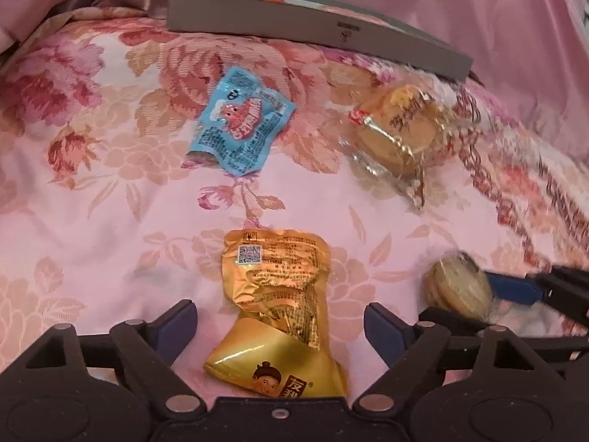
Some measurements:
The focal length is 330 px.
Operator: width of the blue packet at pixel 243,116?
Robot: 5.8 cm
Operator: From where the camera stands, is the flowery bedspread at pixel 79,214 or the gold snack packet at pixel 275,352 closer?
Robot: the gold snack packet
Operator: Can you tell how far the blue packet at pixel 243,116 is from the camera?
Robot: 23.7 cm
